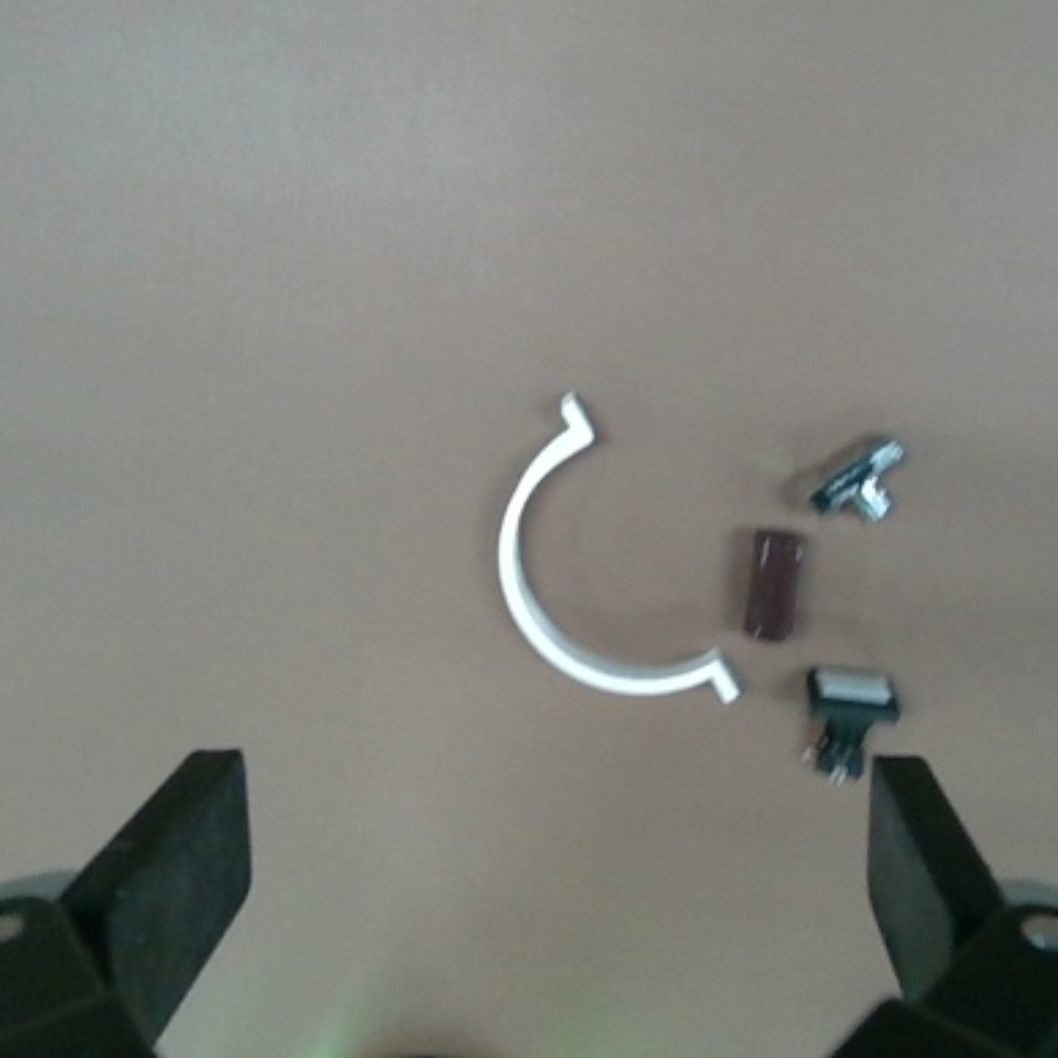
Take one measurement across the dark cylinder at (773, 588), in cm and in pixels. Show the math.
Physical span ~ 6.2 cm
Edges: (767, 639), (781, 530)
Span in the image = sqrt((781 - 767)**2 + (639 - 530)**2) = 110 px
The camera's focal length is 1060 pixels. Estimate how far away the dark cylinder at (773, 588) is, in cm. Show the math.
Depth = focal length * physical span / span in the image = 1060 * 6.2 / 110 = 59.7 cm
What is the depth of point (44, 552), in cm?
63.7
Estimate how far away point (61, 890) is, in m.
0.119
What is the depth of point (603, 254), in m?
0.600
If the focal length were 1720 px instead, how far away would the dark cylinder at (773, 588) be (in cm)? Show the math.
Depth = focal length * physical span / span in the image = 1720 * 6.2 / 110 = 96.9 cm
